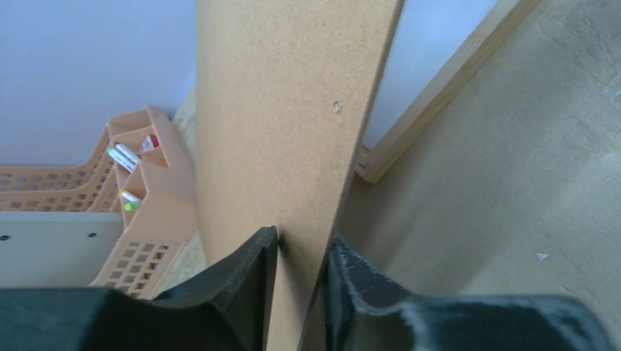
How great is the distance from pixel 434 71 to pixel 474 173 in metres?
0.101

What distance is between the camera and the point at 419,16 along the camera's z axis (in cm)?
30.0

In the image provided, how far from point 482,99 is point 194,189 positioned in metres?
0.383

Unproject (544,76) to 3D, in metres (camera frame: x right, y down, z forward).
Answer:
(0.160, -0.071, 0.216)

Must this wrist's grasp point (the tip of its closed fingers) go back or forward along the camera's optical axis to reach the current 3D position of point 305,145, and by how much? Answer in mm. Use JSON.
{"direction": "back", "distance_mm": 25}

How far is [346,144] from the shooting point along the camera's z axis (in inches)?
3.92

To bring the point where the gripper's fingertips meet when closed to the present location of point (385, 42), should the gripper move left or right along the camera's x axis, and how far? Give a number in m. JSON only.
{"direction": "right", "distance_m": 0.026}

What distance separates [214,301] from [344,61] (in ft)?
0.248

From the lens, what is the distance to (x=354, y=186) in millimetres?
294

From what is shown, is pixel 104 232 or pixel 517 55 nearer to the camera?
pixel 517 55

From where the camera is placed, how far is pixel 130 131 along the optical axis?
22.42 inches

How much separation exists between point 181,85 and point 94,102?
161 millimetres

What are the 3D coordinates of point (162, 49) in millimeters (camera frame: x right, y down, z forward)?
(-289, -244, 589)

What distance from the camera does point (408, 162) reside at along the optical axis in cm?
26.6

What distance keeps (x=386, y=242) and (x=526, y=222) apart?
0.100 metres

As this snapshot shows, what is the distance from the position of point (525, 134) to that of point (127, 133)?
0.602 m

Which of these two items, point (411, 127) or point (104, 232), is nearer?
point (411, 127)

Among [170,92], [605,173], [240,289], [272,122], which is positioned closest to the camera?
[240,289]

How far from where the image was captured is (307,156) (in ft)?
0.403

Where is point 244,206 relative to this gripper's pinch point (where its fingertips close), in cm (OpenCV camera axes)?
(-3.8, -0.7, 5.7)

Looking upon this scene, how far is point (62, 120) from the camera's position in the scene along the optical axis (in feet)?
1.894

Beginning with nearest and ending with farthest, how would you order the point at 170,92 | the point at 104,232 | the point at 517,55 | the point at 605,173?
the point at 605,173 < the point at 517,55 < the point at 104,232 < the point at 170,92

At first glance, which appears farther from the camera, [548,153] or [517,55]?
[517,55]

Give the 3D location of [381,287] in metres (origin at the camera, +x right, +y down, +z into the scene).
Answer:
(0.016, 0.027, 0.076)

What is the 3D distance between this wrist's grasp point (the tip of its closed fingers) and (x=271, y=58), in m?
0.083

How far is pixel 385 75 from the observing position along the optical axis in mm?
305

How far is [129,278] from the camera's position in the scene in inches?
17.63
